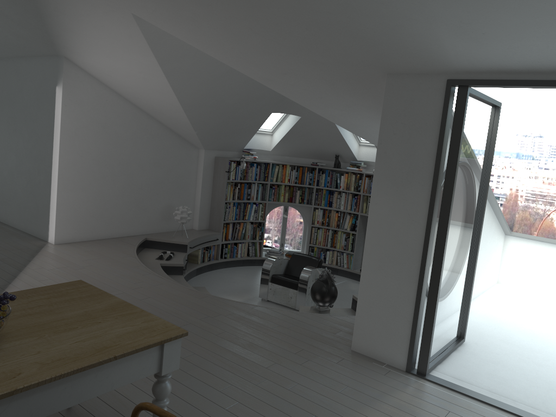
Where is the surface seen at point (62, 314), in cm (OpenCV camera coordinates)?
(-111, 62, 249)

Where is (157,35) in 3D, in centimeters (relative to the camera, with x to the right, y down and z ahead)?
(-128, -169, 511)

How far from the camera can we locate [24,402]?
6.09ft

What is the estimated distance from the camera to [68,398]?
2.00 metres

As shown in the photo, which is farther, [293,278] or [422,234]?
[293,278]

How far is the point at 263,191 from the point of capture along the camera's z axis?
9300mm

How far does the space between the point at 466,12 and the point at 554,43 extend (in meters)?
0.59

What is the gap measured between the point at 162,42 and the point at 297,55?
70.1 inches

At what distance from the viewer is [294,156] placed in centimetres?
959

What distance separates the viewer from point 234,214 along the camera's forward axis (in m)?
8.97

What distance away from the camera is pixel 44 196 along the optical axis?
6939 millimetres

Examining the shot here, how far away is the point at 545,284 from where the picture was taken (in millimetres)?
6866

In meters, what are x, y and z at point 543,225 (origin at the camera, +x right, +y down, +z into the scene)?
(10.38, 1.23, 18.80)

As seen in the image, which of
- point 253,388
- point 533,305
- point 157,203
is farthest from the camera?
point 157,203

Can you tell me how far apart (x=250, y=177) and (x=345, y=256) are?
2380 mm

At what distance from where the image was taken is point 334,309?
19.2 ft

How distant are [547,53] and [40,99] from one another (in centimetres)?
643

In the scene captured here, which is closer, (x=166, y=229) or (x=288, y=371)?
(x=288, y=371)

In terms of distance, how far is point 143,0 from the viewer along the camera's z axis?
4.34m

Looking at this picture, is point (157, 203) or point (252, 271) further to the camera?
point (252, 271)

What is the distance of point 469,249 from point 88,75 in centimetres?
1030

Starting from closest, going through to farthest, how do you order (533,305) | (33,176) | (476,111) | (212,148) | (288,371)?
(288,371)
(533,305)
(33,176)
(212,148)
(476,111)

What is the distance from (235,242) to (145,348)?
685 cm
